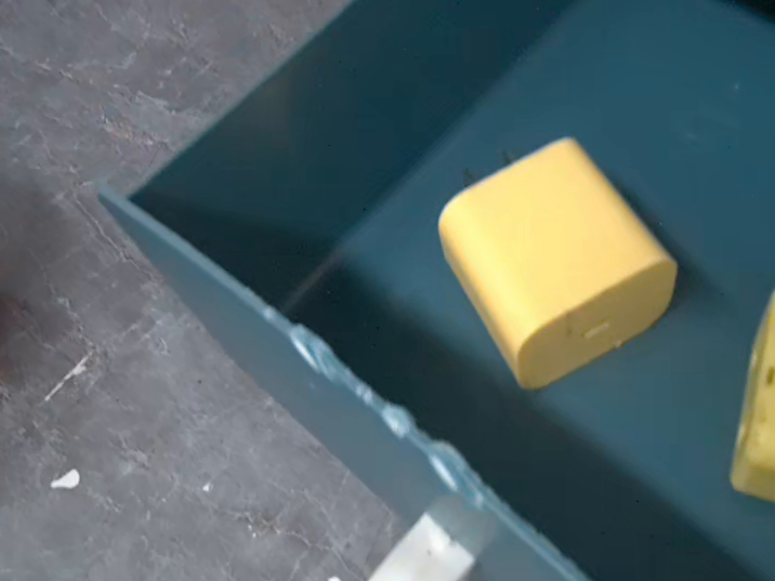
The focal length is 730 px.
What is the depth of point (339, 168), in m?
0.188
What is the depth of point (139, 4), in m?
0.404
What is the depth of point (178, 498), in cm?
26.6
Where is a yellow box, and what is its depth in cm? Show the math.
Pixel: (566, 276)
Edge pixels: (506, 168), (612, 349)
Size in the image = √((612 - 506)² + (349 - 168)²) = 210 px
Actual size ≈ 4.8 cm
Distance from the camera = focal length · actual size / size in the image = 730 · 4.8 / 210 = 16.7 cm
